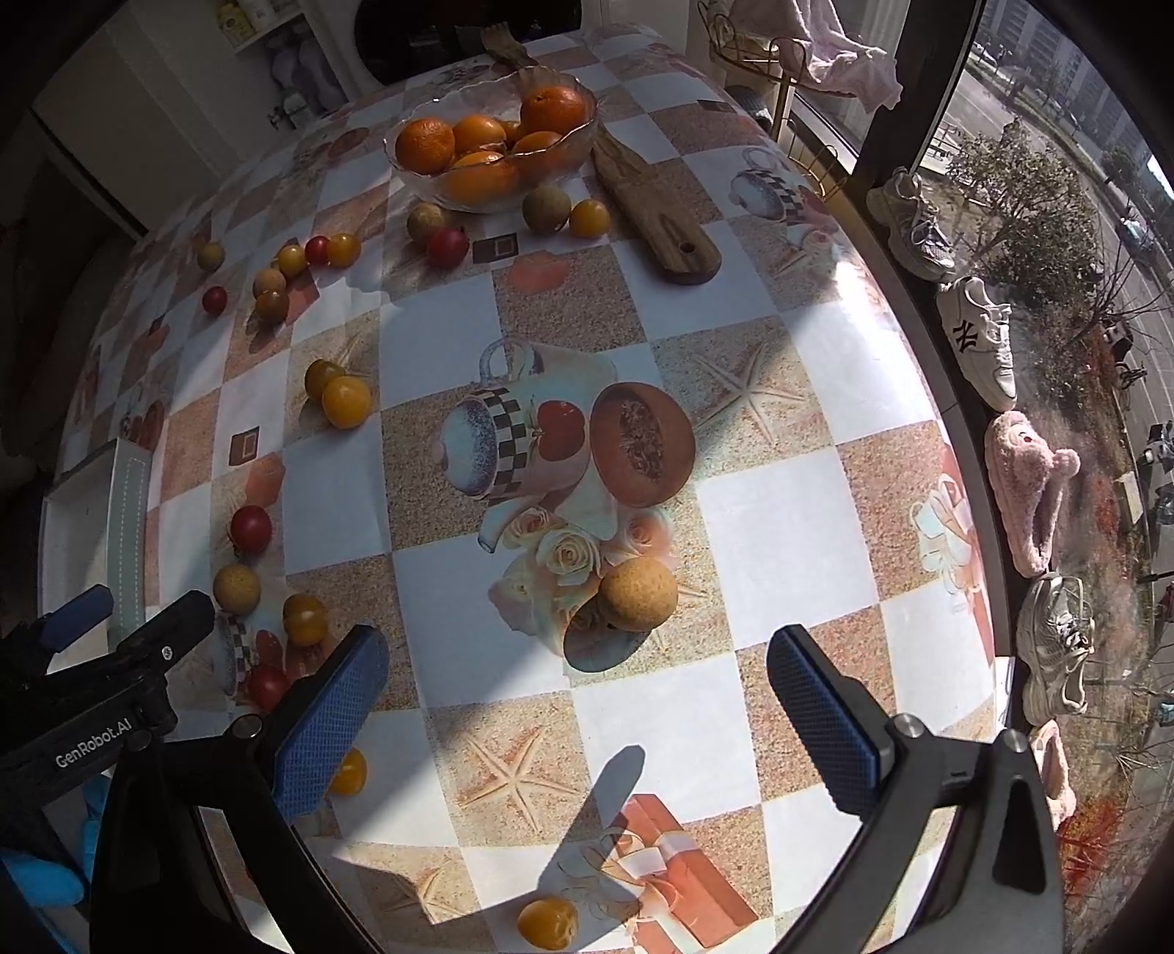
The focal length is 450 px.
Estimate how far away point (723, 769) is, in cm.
14.3
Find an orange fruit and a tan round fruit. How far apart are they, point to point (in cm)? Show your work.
Orange fruit: pixel (425, 144), depth ≈ 17.8 cm
Tan round fruit: pixel (637, 594), depth ≈ 14.1 cm
Offset in the image plane ≈ 24.5 cm
Depth offset = 17.8 - 14.1 = 3.7 cm
Straight-line distance = √(offset in the image plane² + depth offset²) = √(24.5² + 3.7²) = 24.8 cm
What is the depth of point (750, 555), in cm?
16.1
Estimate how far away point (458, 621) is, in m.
0.168
